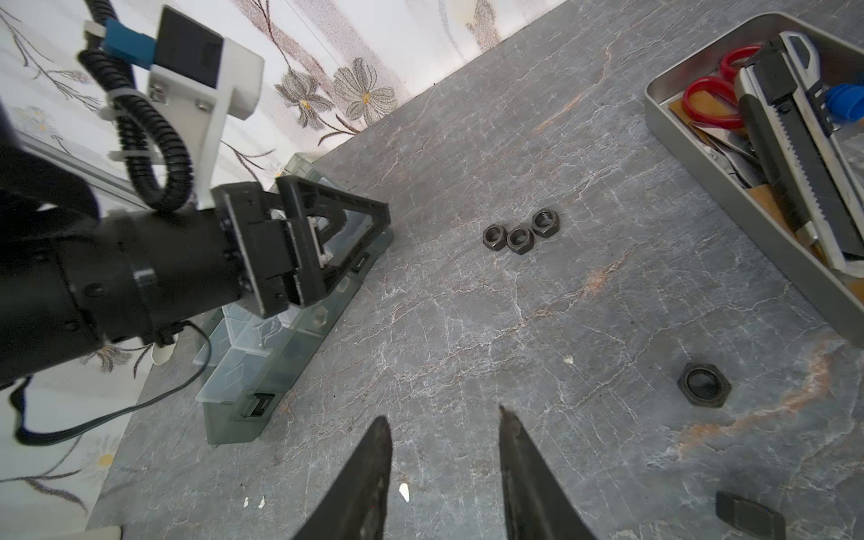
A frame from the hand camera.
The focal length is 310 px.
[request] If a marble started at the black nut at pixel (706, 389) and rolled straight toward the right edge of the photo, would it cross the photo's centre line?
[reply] No.
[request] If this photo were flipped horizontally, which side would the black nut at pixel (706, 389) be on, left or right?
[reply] Left.
